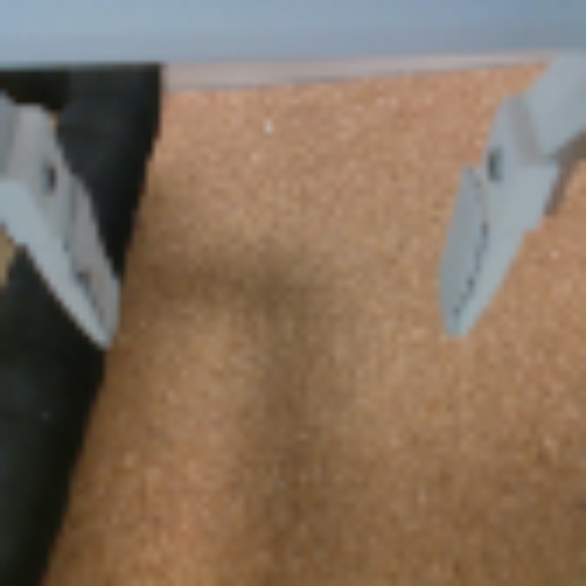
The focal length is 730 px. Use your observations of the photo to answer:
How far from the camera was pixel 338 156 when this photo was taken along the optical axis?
420 millimetres

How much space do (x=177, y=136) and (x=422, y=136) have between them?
14.7 centimetres

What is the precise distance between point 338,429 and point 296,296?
7.6cm

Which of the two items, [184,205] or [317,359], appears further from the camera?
[184,205]

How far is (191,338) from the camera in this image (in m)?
0.363

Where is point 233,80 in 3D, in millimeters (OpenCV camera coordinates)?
(-42, -136, 466)

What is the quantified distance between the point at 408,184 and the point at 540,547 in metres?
0.199

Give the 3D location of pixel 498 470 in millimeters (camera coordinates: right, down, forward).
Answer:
(82, 73, 305)

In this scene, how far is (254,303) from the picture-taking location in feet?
1.214

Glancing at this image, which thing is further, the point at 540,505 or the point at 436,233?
the point at 436,233

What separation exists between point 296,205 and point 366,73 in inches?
4.43

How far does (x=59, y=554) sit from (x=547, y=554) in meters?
0.197

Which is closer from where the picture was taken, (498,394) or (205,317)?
(498,394)

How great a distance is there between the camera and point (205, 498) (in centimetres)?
31.5

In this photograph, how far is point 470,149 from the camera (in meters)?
0.411

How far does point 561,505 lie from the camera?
11.54 inches

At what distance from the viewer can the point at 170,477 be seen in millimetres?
322

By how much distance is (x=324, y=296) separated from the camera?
36.7cm

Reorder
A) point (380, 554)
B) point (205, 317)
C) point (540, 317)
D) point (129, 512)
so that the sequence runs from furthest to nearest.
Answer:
point (205, 317) → point (540, 317) → point (129, 512) → point (380, 554)

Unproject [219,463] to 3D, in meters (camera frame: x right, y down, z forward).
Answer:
(-0.035, 0.075, 0.323)

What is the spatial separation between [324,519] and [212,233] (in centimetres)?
16.9

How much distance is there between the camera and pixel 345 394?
334 millimetres

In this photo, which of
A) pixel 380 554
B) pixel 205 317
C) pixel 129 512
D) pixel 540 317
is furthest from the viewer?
pixel 205 317
